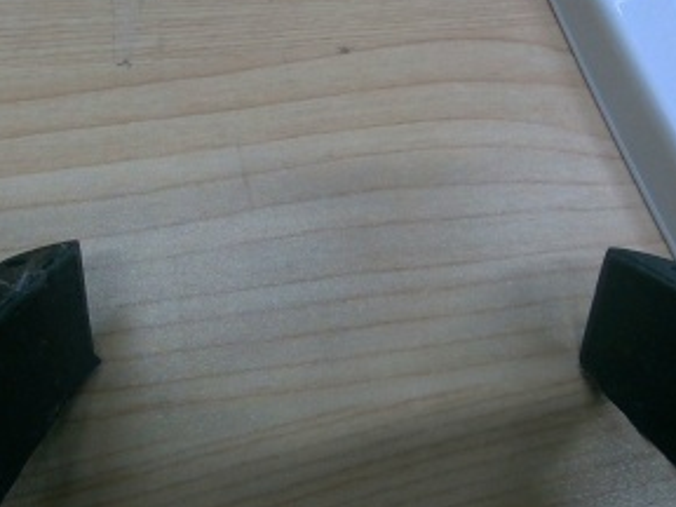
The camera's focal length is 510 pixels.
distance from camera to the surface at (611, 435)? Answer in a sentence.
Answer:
Along the camera's viewing axis, the surface at (611, 435) is 9.6cm out.
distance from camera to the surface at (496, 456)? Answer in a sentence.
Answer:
Along the camera's viewing axis, the surface at (496, 456) is 9.3cm out.
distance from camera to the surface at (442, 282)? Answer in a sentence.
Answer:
Along the camera's viewing axis, the surface at (442, 282) is 10.5cm out.
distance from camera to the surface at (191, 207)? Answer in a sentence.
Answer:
Along the camera's viewing axis, the surface at (191, 207) is 10.7cm out.
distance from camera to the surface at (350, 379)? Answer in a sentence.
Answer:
Along the camera's viewing axis, the surface at (350, 379) is 9.6cm out.
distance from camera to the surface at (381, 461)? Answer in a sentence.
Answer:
Along the camera's viewing axis, the surface at (381, 461) is 9.0cm out.
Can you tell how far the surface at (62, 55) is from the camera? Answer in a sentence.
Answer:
By my estimate, the surface at (62, 55) is 12.0cm from the camera.
